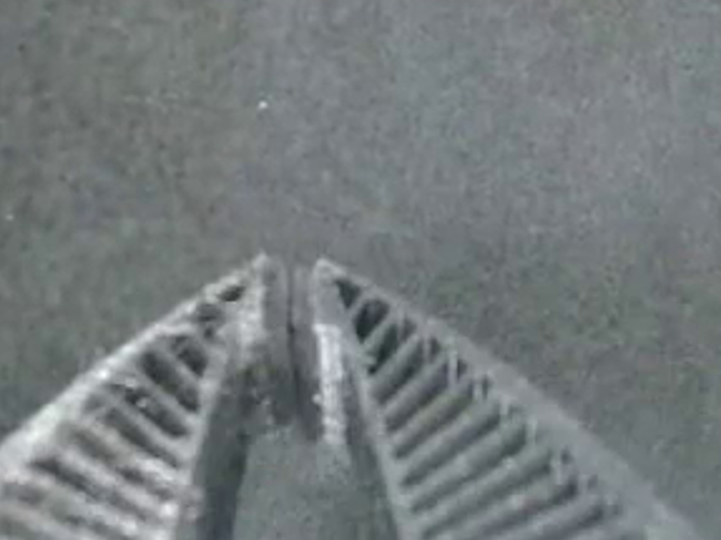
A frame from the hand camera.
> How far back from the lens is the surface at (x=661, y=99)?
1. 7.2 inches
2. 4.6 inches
1
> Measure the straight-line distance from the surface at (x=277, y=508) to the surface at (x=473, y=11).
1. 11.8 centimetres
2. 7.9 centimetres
2
